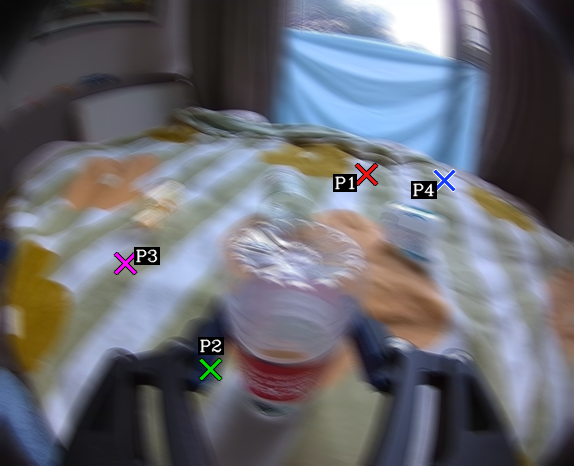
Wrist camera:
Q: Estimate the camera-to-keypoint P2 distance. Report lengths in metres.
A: 0.074
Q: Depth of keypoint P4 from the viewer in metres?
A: 0.439
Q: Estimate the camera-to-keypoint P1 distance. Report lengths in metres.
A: 0.487
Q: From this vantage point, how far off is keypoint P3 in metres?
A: 0.231
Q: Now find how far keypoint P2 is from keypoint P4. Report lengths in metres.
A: 0.604
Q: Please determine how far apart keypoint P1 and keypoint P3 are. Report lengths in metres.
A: 0.515
